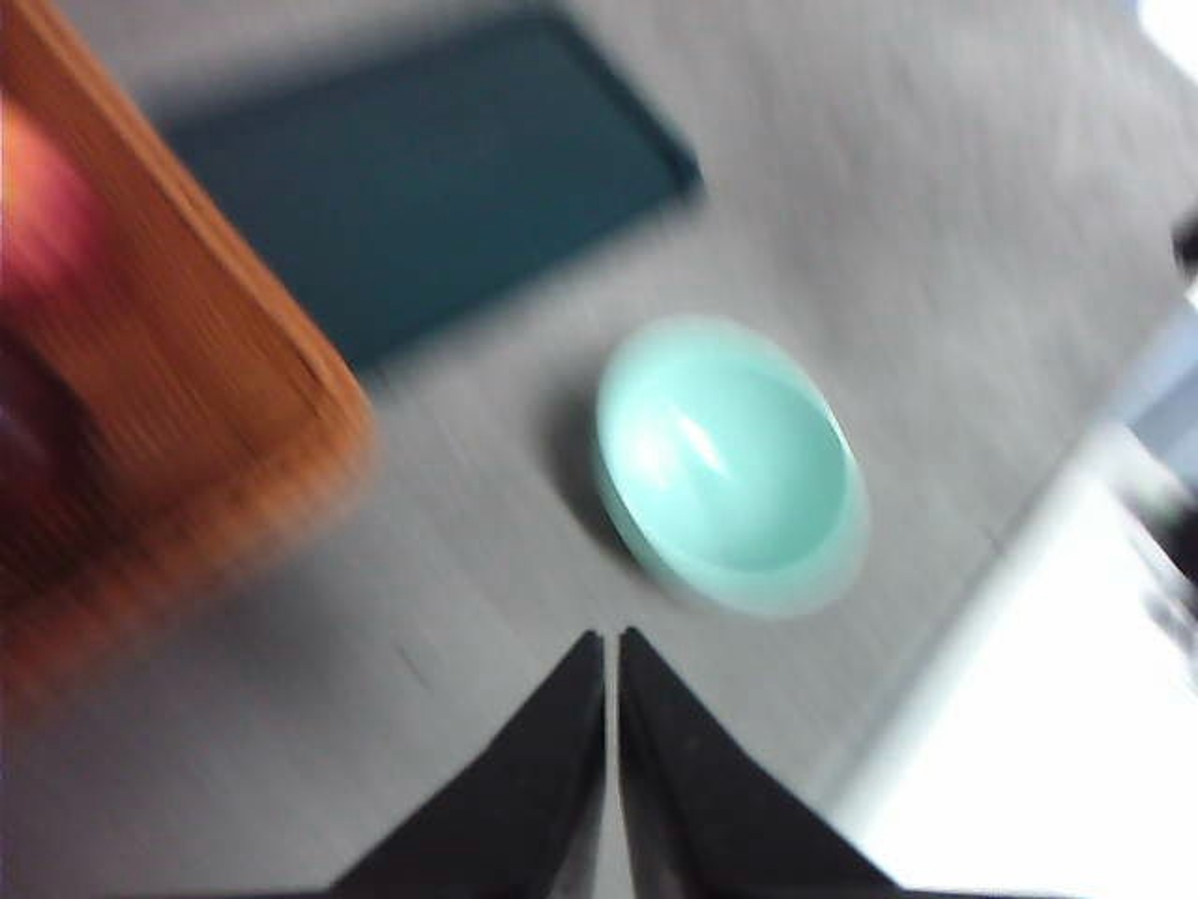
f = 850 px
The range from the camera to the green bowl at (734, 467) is 42.9 centimeters.
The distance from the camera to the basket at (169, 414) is 34.3 centimeters.
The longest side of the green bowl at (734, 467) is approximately 16.9 centimeters.
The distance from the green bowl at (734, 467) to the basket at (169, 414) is 25.6 centimeters.
